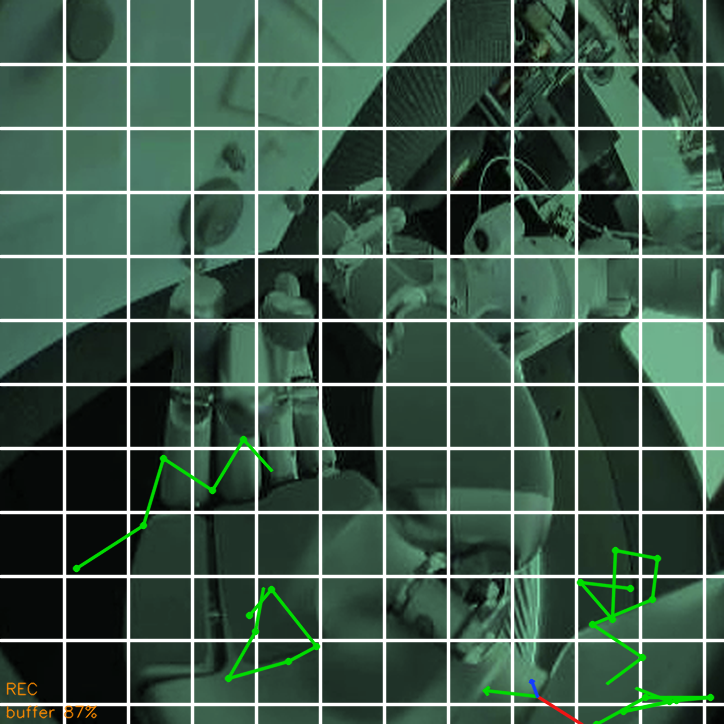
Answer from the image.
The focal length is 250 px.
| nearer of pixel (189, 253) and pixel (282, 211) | pixel (189, 253) |
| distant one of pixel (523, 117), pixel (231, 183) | pixel (523, 117) |
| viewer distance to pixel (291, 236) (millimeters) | 365 |
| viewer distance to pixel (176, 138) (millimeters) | 98 |
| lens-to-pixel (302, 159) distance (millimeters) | 224 |
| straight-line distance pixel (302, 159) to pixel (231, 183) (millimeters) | 96 |
